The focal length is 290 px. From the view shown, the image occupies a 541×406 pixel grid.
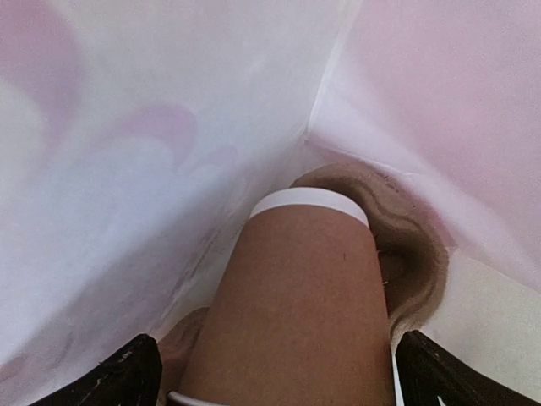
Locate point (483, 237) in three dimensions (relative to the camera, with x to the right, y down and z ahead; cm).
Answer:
(15.6, 2.7, 17.3)

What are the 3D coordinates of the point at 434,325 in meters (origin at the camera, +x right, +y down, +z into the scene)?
(0.119, 0.092, 0.176)

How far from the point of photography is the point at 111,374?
0.064 metres

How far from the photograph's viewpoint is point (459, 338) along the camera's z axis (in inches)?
6.71

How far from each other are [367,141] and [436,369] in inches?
6.50

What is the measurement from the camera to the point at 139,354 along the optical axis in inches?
3.15

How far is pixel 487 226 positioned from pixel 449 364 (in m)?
0.157

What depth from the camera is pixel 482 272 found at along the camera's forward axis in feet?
0.563

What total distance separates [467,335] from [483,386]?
162 mm

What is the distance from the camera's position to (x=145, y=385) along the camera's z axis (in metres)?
0.080

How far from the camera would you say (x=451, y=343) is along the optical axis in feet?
0.562

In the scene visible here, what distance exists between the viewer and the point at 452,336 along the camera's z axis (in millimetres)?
172

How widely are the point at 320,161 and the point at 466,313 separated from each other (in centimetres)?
16.3

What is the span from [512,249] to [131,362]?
0.248 m

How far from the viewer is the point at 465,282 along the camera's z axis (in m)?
0.174

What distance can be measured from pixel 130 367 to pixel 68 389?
0.024 metres

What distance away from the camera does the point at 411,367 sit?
8.2 centimetres

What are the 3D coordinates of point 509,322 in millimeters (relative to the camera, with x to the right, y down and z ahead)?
(188, 98, 161)
